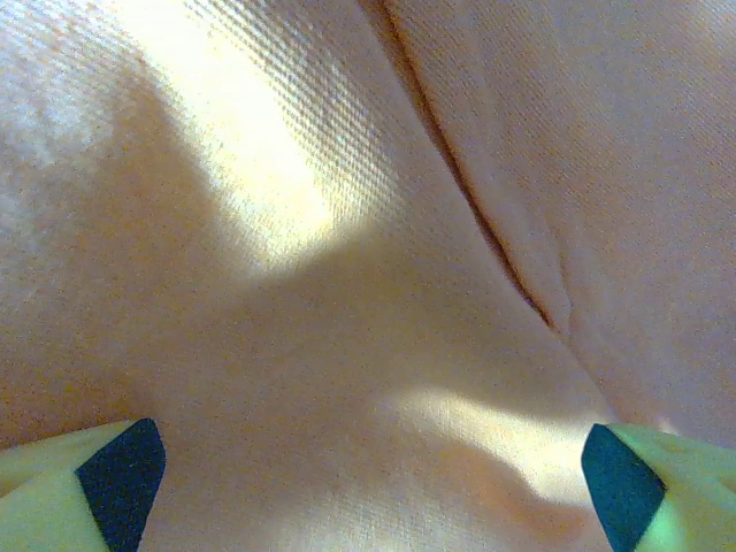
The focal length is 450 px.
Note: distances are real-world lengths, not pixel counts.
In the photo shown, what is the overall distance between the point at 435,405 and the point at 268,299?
0.191 feet

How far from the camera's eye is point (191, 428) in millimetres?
97

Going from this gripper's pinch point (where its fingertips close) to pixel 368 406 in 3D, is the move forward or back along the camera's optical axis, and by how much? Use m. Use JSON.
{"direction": "forward", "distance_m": 0.024}

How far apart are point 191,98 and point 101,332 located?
0.048m

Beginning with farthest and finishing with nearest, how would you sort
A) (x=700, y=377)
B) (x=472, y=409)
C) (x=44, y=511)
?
(x=700, y=377)
(x=472, y=409)
(x=44, y=511)

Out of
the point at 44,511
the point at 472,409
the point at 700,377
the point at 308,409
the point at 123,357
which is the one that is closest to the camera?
the point at 44,511

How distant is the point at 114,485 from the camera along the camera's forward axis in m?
0.077

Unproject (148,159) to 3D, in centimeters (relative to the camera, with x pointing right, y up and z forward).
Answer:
(-4.2, 2.2, 8.6)

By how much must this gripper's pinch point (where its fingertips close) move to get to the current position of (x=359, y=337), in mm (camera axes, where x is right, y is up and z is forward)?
(-3, 14, 19)

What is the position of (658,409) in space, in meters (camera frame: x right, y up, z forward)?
(0.120, -0.055, 0.185)

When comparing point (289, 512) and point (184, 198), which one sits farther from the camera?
point (289, 512)

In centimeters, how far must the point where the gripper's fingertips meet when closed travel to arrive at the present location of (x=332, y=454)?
2.8

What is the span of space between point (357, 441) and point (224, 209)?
68 millimetres

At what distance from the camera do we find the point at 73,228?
8.3 centimetres

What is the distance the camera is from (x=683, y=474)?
68 millimetres

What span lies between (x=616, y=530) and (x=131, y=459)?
0.300 feet

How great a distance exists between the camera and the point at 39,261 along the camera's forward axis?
8.1 centimetres

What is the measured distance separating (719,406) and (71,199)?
26.4 centimetres

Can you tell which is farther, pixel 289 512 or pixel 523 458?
pixel 523 458

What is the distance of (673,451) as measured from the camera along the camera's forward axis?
7.6 centimetres

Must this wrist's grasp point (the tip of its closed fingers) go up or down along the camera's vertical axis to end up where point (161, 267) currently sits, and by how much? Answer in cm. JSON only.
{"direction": "up", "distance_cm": 3.1}

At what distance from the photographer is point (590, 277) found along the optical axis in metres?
0.152

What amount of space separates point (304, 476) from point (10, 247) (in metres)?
0.079

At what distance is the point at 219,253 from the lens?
9.6cm

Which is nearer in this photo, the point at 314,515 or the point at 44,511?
the point at 44,511

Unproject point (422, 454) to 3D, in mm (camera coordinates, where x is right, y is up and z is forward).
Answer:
(16, -51, 129)

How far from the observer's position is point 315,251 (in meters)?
0.103
